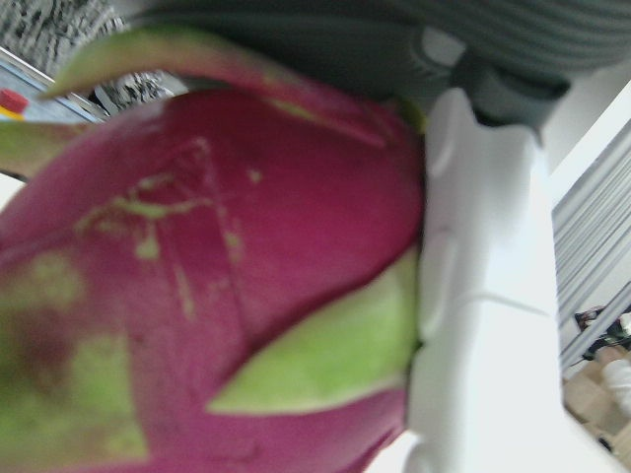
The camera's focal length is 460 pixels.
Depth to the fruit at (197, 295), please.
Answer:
6.5 centimeters
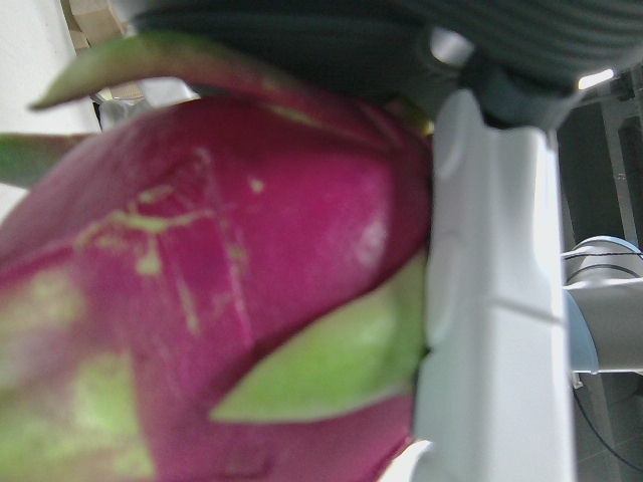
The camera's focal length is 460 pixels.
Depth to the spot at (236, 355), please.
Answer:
6.8 centimeters
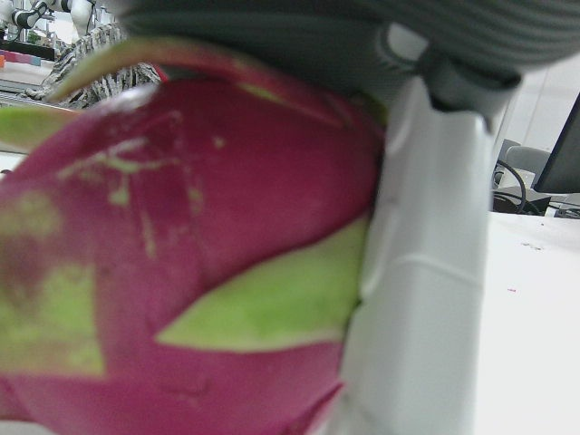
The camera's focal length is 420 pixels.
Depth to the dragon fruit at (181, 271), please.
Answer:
6.8 centimeters
